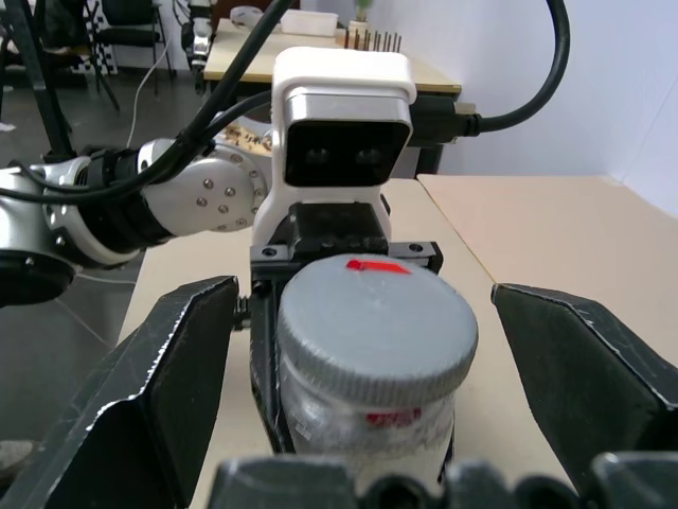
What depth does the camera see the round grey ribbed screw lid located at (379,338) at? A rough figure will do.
0.09 m

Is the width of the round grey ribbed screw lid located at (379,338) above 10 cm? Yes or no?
no

